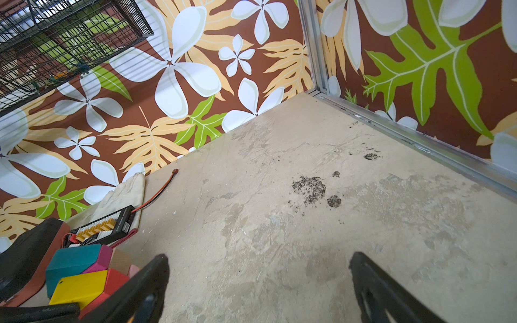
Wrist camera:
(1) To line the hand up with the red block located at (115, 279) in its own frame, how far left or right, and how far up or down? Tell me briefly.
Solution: Move 7 inches to the left and 5 inches down.
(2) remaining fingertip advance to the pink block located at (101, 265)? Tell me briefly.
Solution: It's 3 inches.
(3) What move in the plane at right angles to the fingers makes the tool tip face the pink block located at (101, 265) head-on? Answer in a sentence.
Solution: Move the gripper 7 inches to the left and 5 inches down.
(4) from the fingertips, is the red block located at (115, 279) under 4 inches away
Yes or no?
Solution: No
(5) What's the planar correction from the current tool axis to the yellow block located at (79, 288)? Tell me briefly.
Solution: Shift 8 inches to the left and 5 inches down.
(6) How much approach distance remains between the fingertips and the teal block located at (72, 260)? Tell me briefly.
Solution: It's 3 inches.
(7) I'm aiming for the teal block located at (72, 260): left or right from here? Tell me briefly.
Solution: Pretty sure it's left.
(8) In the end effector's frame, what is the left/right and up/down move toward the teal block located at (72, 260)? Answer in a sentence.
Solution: The gripper should go 8 inches to the left and 4 inches down.
